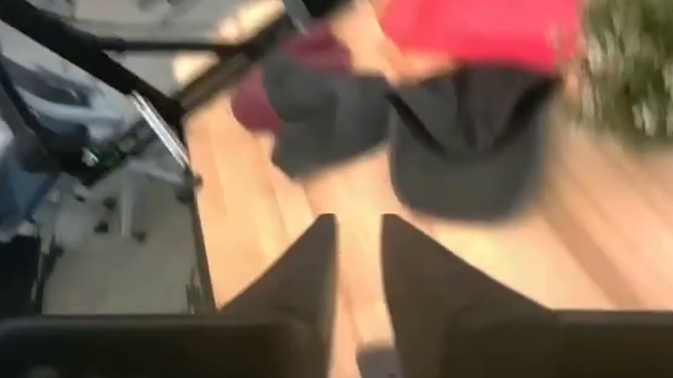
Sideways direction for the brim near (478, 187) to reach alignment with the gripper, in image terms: left.
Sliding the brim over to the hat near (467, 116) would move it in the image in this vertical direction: up.
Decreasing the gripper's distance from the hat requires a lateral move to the right.
